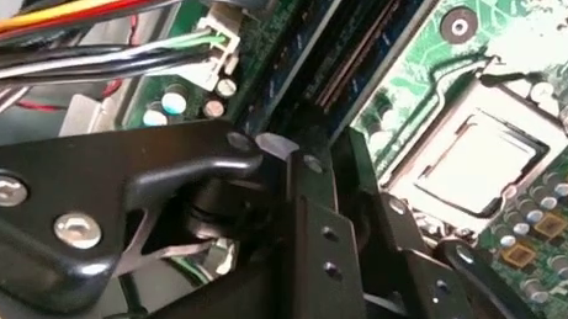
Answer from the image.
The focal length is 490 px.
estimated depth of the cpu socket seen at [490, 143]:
17.3cm.
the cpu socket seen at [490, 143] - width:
5.5cm.
